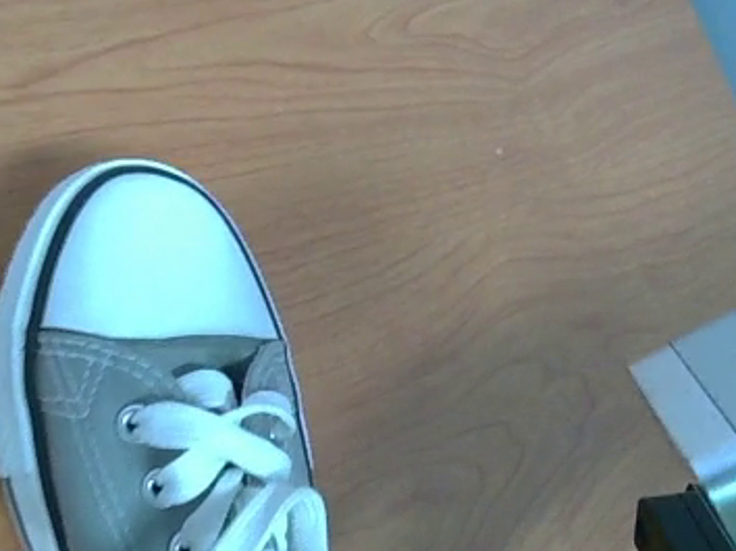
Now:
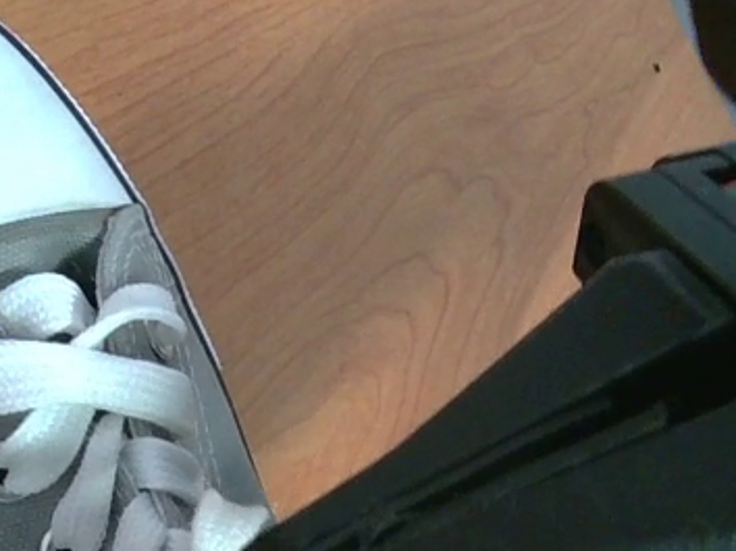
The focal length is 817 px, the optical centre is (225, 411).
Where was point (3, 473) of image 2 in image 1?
[159, 488]
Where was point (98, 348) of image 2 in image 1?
[237, 423]
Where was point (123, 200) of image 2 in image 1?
[272, 336]
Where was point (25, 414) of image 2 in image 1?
[183, 452]
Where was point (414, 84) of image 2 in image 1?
[530, 288]
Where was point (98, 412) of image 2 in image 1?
[228, 464]
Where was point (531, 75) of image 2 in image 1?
[641, 298]
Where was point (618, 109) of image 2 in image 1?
hidden
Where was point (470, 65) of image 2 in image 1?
[585, 281]
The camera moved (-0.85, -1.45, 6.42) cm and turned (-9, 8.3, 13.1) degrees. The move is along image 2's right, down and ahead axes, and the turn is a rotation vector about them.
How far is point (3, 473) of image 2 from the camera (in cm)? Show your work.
Same point in image 1: (159, 488)
Lens distortion: small
Without the rotation = (159, 488) rotated by (9, -8.3, -13.1) degrees = (44, 387)
Shift in y = 387 - 473 = -86 px
Pixels from centre = 387 - 411 = -24 px
Depth = (focal length × move down - pixels from centre × move ahead) / shift = (817 × (-1.45) - (-24) × 6.42) / (-86) = (-1184.65 - (-154.08)) / (-86) = -1030.57 / (-86) = 12.0 cm
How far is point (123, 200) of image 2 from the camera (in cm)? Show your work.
Same point in image 1: (272, 336)
Lens distortion: small
Without the rotation = (272, 336) rotated by (9, -8.3, -13.1) degrees = (120, 209)
Shift in y = 209 - 200 = 9 px, too small to triangulate
Depth ≈ 15.9 cm
